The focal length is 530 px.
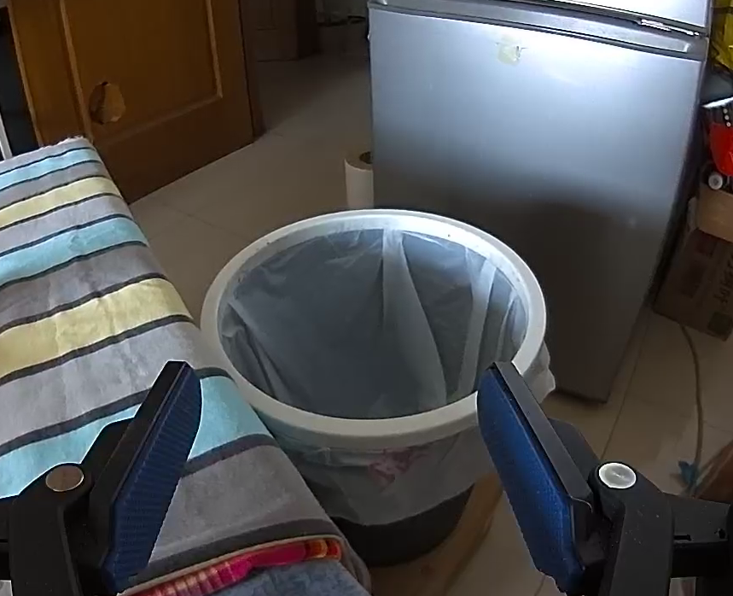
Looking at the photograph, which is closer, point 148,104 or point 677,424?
point 677,424

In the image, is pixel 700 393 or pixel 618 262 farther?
pixel 700 393

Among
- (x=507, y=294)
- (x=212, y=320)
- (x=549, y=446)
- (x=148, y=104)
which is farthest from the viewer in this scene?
(x=148, y=104)

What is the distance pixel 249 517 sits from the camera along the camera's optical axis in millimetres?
189

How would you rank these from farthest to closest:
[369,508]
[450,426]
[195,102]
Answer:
[195,102]
[369,508]
[450,426]

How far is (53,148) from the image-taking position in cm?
52.5

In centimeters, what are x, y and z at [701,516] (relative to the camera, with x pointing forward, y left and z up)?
(7.0, -5.7, -3.8)

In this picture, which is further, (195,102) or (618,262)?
(195,102)

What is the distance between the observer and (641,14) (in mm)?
478

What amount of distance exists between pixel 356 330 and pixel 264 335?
0.104 metres

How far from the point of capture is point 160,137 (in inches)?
57.95

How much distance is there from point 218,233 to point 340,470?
113.2 cm

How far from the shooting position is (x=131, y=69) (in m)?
1.297

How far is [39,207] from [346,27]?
3.101m

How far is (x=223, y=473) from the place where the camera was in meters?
0.208

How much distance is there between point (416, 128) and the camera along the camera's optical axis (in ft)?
2.461

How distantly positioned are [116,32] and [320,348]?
123.9cm

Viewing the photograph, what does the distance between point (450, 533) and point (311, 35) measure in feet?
9.944

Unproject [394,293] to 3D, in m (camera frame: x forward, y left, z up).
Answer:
(0.488, -0.026, 0.004)

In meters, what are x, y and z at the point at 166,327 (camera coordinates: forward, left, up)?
(0.283, 0.112, -0.018)

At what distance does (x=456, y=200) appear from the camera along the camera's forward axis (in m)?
0.777

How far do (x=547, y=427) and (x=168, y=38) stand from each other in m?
1.613

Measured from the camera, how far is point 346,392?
0.508 meters
